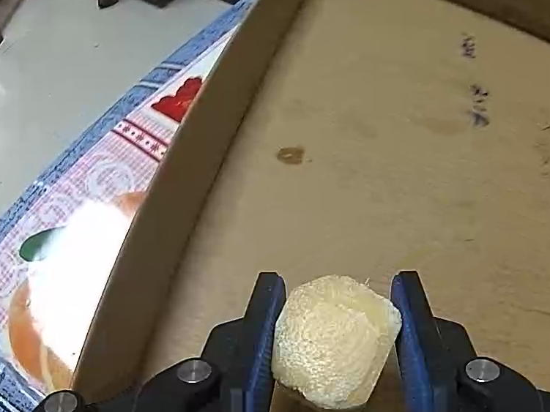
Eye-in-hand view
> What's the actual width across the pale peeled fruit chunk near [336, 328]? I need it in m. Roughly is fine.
0.03 m or so.
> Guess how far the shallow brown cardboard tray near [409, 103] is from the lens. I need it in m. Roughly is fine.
The depth is 0.21 m.
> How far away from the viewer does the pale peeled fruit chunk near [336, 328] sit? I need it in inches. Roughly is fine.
Looks like 4 in.
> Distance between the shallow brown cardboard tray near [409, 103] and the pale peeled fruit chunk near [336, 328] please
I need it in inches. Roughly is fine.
5 in or so.
